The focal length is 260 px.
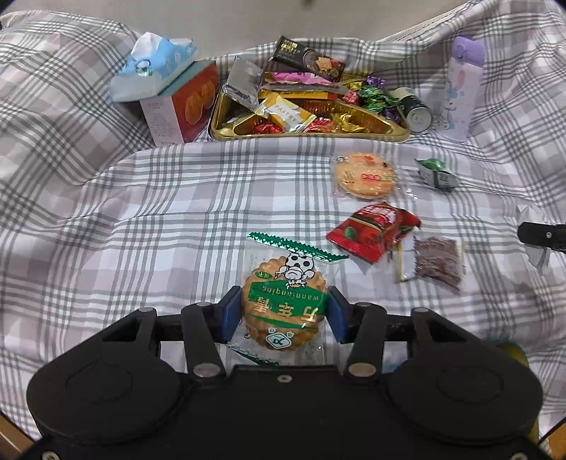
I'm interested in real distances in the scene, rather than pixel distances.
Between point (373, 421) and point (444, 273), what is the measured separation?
0.720 ft

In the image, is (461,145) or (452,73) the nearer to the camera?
(452,73)

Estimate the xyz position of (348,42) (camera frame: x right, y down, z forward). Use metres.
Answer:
(0.119, -0.356, 0.394)

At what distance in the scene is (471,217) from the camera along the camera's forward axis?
0.275 m

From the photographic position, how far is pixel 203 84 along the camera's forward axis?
0.360 metres

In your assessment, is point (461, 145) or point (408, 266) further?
point (461, 145)

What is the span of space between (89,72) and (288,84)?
1.032 feet

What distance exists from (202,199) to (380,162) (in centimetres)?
22.4

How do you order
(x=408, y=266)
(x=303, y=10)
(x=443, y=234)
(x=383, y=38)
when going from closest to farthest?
(x=408, y=266), (x=443, y=234), (x=303, y=10), (x=383, y=38)

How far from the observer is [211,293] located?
0.758 feet

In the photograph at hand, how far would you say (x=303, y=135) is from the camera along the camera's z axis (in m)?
0.334

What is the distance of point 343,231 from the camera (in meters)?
0.257

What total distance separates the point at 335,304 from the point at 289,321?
0.024 m

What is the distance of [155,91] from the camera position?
0.944ft

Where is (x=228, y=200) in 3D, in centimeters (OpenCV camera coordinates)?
(-6.7, -3.6, 30.0)

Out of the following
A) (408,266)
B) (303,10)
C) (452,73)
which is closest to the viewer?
(408,266)

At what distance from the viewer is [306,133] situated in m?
0.336

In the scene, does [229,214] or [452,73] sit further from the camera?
[452,73]

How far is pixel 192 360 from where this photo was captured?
0.063 metres

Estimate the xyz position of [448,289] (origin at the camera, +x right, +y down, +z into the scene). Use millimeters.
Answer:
(164, 59, 226)

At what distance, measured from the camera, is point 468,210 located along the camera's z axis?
0.281 meters

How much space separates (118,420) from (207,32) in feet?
1.777

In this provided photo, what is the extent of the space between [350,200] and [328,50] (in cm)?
32.8
